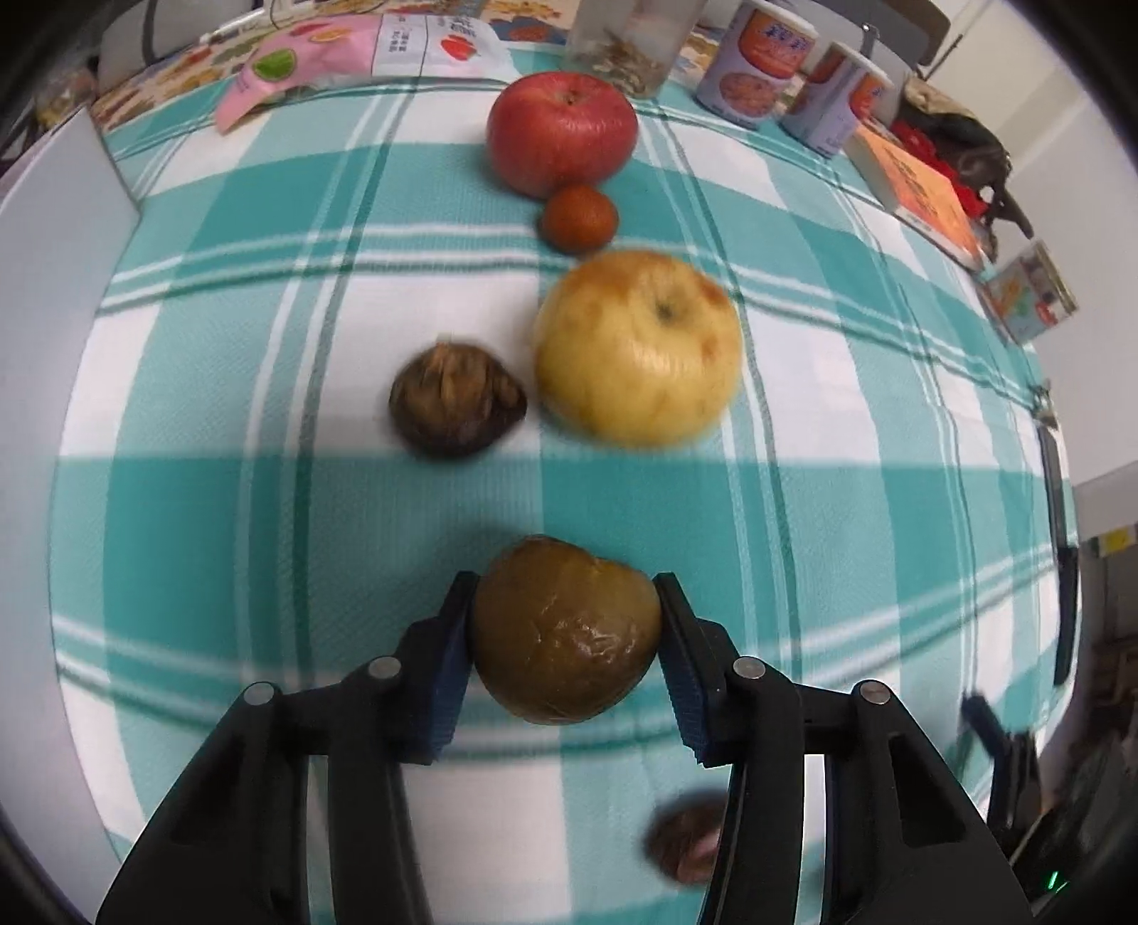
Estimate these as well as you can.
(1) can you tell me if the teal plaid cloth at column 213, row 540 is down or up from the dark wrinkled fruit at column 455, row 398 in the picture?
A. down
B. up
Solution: A
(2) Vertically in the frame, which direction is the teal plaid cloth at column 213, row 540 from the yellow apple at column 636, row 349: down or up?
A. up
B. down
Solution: B
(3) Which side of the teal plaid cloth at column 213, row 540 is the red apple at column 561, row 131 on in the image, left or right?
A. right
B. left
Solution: A
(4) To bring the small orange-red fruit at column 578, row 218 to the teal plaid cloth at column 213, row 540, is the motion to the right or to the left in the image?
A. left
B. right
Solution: A
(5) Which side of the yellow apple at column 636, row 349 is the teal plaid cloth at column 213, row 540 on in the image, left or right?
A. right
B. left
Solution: B
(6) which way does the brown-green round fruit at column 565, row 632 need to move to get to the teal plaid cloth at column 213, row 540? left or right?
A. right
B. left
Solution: B
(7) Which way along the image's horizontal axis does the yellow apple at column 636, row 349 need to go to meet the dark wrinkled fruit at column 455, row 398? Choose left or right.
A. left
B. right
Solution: A
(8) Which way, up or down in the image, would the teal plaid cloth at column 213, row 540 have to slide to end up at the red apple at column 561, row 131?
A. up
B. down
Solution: A
